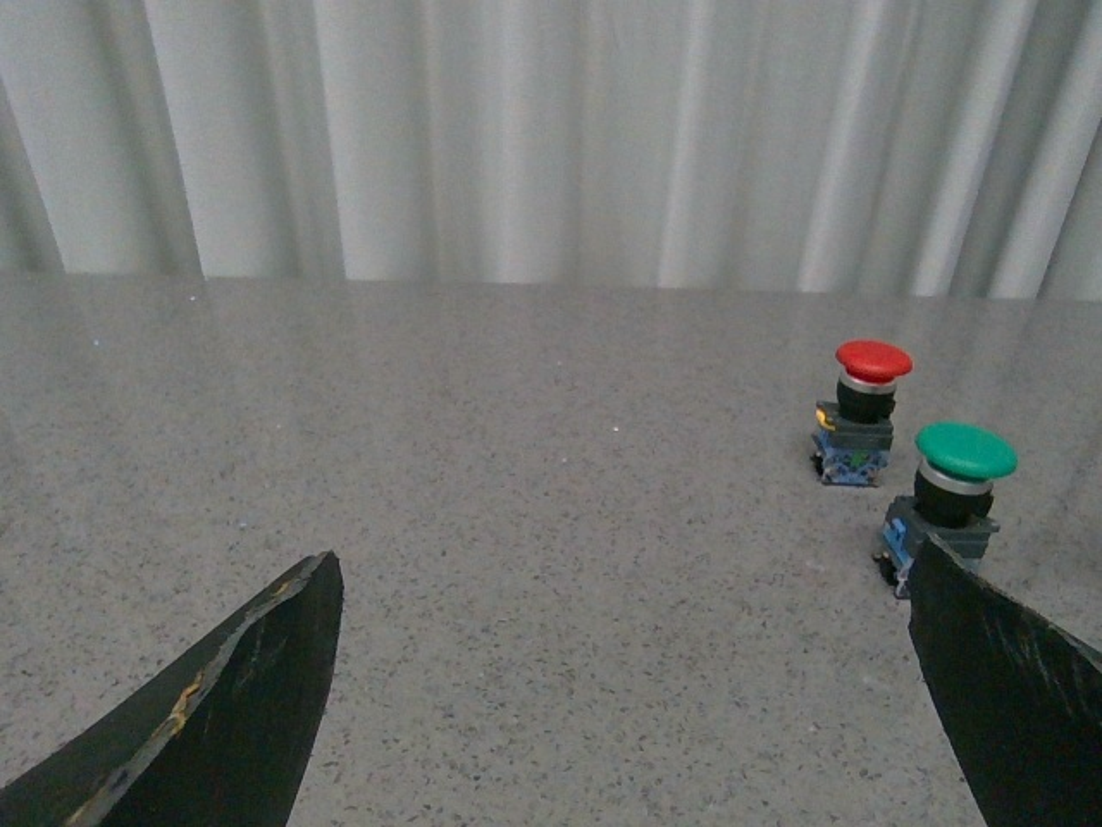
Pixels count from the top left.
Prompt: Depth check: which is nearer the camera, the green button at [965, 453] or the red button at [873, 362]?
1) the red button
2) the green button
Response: 2

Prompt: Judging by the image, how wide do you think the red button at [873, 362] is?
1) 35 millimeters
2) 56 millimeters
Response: 1

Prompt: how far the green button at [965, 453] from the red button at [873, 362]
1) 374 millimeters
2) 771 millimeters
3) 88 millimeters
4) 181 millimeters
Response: 3

